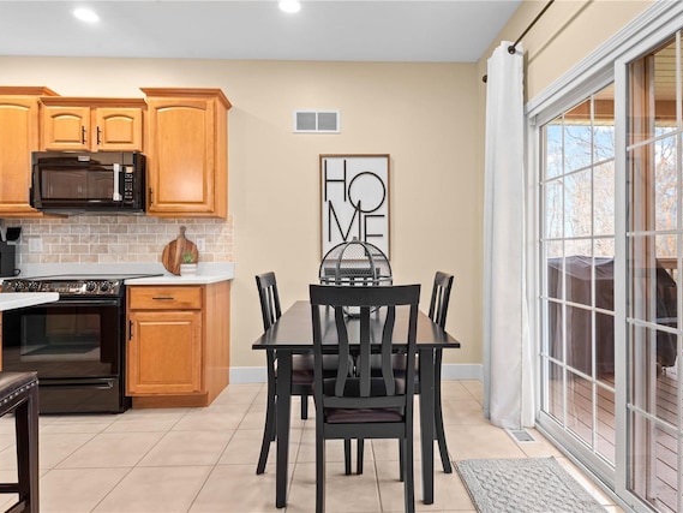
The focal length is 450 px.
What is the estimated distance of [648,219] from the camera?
1.82 metres

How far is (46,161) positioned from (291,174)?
73.5 inches

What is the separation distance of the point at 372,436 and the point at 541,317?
1.68 metres

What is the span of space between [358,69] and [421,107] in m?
0.66

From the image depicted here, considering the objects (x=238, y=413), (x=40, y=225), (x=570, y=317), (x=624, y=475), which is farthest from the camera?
(x=40, y=225)

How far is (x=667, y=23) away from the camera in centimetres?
166

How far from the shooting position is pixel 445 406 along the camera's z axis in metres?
3.26

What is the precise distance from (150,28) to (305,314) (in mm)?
2533

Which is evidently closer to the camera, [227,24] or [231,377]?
[227,24]

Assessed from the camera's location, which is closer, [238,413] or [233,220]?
[238,413]

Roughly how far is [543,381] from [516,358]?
0.28m

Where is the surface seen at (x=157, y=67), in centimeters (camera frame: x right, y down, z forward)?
(-159, -163, 393)

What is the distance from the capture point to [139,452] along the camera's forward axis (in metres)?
2.62

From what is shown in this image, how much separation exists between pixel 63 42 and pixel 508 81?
3.45 metres

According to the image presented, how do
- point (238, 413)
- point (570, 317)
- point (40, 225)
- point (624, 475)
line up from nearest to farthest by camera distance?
point (624, 475) → point (570, 317) → point (238, 413) → point (40, 225)

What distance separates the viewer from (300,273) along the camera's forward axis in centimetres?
396

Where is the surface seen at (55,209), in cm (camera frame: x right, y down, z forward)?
(-222, -36, 354)

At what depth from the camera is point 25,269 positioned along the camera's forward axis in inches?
152

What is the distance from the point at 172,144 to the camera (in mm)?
3587

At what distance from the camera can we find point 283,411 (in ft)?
6.28

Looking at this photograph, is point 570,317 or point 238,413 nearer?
point 570,317

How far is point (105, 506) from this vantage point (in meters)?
2.06

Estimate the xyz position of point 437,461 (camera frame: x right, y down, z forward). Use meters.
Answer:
(0.52, 1.11, 2.41)
